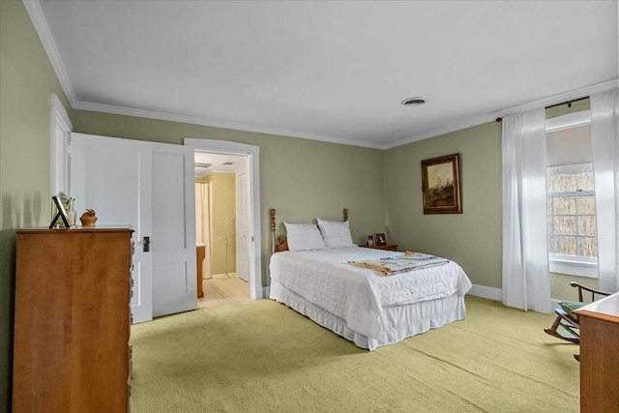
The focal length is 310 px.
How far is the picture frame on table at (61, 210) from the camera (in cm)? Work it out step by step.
Endpoints: (53, 195), (54, 228)
True size ≈ 17.7 cm
Size in pixels = sqrt((54 - 53)^2 + (228 - 195)^2) = 33 px
Depth = focal length * true size / size in pixels = 310 * 17.7 / 33 = 166.3 cm
